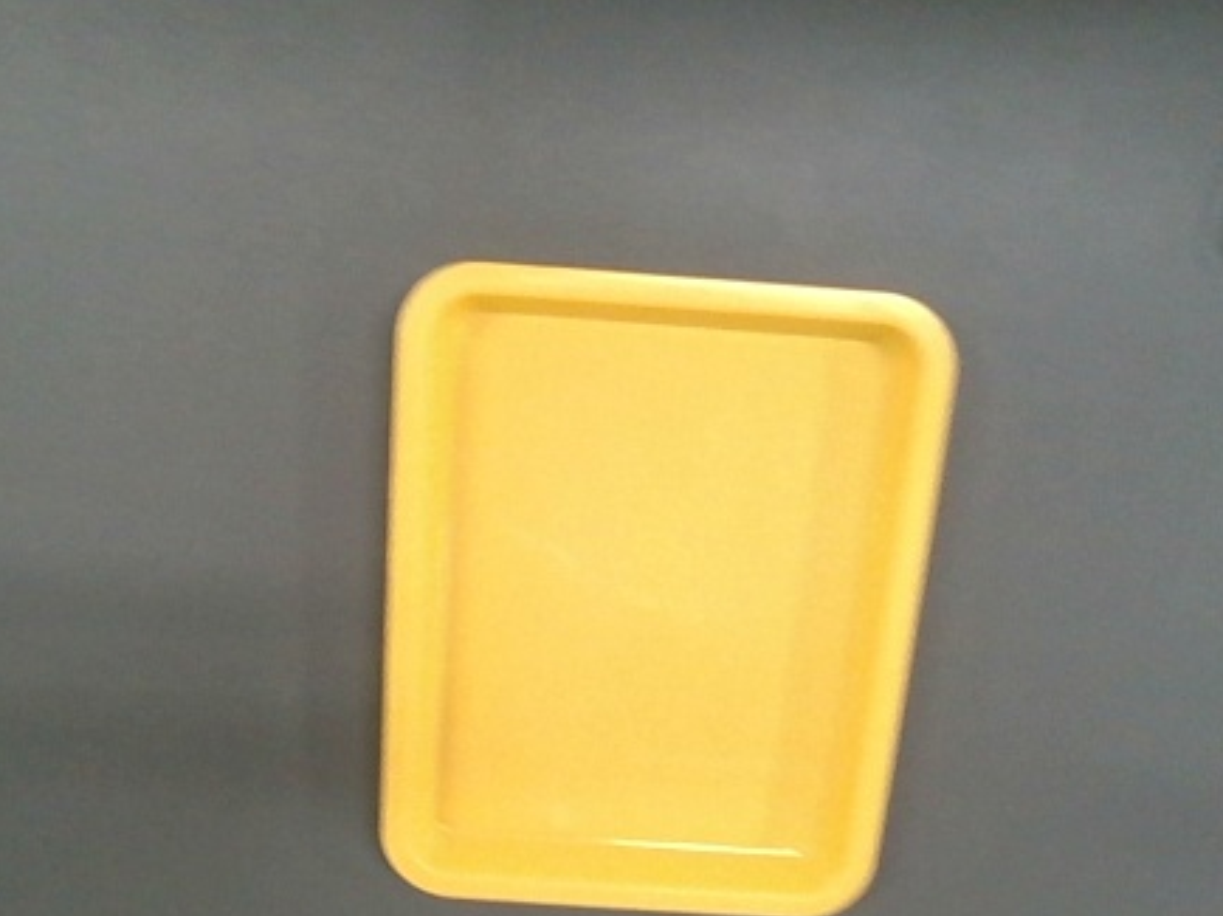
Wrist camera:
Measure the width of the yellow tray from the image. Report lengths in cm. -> 26.7 cm, roughly.
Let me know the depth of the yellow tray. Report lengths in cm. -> Close to 56.1 cm.
